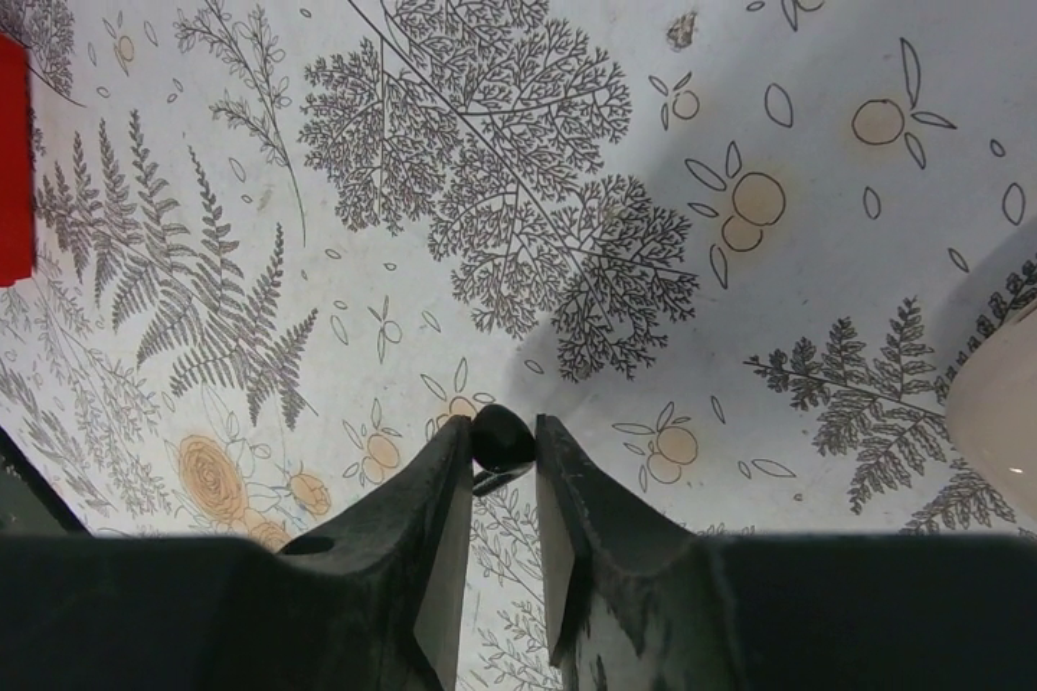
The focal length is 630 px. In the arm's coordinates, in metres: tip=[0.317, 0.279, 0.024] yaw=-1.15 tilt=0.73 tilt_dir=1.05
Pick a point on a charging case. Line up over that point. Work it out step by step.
Charging case: at (1029, 402)
Going straight down, the gripper lands at: (503, 429)
Error right in the image ≈ 0.096 m
Error up in the image ≈ 0.025 m
Image right, in the arm's axes = (cos(yaw), sin(yaw)) = (cos(-1.15), sin(-1.15)) = (0.408, -0.913)
Image up, in the arm's axes = (-sin(yaw), cos(yaw)) = (0.913, 0.408)
Move = error right × image right + error up × image up = 0.096 × (0.408, -0.913) + 0.025 × (0.913, 0.408) = (0.062, -0.077) m
Target = tip + move = (0.317, 0.279) + (0.062, -0.077) = (0.379, 0.202) m
Distance to move = √(0.062² + (-0.077)²) = 0.099 m
Lined up before the move (within 0.02 m)? 0.099 ≥ 0.02, so no
